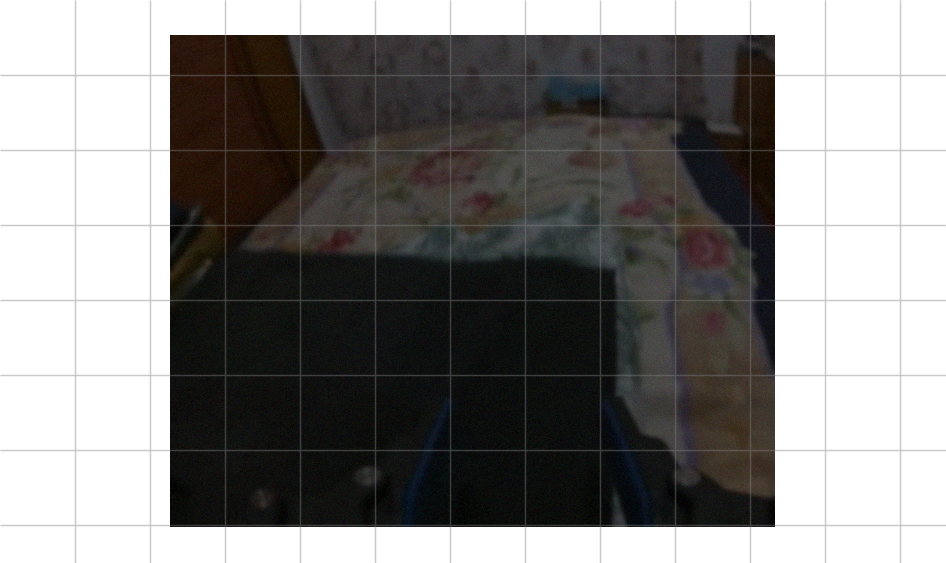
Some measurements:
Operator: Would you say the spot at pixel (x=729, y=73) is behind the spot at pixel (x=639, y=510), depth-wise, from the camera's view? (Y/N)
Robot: Y.
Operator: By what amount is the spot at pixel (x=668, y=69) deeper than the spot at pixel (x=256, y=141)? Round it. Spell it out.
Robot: Thirty-six centimetres.
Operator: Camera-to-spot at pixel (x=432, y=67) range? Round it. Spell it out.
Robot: One hundred eighty-seven centimetres.
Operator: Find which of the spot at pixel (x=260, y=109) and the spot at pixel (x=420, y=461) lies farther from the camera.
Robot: The spot at pixel (x=260, y=109).
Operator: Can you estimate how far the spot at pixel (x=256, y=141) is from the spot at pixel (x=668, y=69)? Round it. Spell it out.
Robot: One hundred eighty-eight centimetres.
